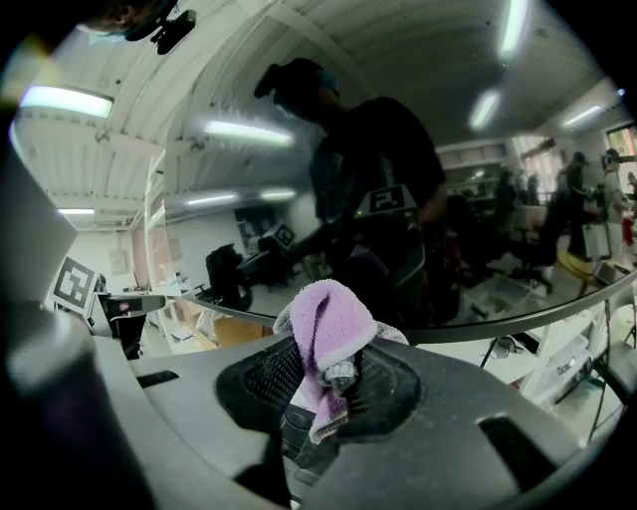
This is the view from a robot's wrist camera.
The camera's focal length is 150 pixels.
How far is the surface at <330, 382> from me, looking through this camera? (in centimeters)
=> 7.9 cm.
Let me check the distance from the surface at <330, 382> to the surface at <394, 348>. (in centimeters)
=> 4.6 cm.
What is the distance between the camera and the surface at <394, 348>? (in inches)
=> 2.7 in.
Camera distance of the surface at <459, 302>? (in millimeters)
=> 108 mm.
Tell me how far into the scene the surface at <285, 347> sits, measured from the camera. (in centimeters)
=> 7.9 cm.
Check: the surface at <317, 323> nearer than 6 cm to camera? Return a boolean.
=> False
